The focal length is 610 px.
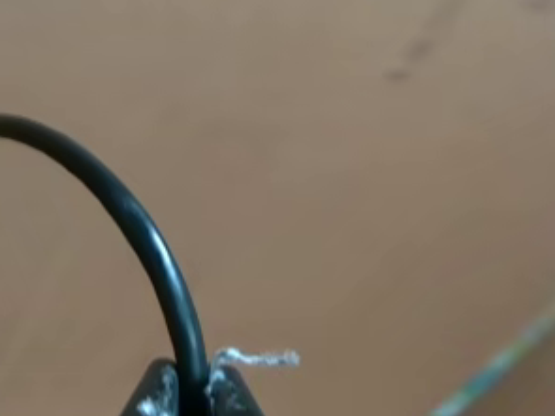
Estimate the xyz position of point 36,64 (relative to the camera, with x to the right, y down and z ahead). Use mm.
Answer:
(-130, -77, 314)

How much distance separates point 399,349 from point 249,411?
79.2 centimetres

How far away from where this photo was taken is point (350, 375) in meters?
0.811

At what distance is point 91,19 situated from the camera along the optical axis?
0.314m

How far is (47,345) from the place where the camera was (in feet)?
1.535

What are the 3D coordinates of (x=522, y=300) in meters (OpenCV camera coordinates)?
(0.350, 0.132, 0.941)

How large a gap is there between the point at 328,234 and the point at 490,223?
24.2 cm

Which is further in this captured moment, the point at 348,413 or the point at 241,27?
the point at 348,413

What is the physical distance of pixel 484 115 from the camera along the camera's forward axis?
0.565 metres

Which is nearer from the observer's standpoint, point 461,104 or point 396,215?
point 461,104

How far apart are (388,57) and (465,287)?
0.436 m

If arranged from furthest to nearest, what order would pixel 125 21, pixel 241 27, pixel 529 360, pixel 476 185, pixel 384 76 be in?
1. pixel 529 360
2. pixel 476 185
3. pixel 384 76
4. pixel 241 27
5. pixel 125 21

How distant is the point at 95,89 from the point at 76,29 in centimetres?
4.0

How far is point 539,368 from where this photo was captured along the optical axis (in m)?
1.059

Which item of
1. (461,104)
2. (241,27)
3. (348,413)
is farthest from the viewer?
(348,413)

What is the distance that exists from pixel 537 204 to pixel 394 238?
216mm

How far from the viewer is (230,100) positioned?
0.402 metres

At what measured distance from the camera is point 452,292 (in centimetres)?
79.7

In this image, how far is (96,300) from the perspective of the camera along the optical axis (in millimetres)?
464

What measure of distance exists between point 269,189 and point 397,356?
45.3 cm

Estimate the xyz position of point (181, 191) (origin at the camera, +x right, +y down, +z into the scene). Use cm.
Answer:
(-6.9, -1.2, 43.3)

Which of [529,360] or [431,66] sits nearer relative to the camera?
[431,66]

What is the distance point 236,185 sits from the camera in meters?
0.459
